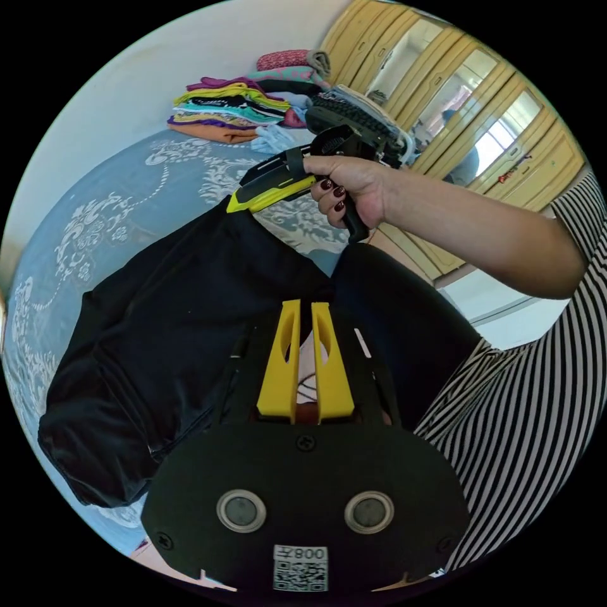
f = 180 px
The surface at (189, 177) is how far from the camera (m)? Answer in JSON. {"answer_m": 0.408}
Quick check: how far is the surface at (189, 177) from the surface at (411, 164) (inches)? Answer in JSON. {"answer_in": 68.6}
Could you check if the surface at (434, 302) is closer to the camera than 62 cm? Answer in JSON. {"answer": true}
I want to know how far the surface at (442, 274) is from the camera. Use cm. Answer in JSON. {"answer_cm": 172.7}
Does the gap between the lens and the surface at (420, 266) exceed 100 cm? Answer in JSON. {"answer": true}
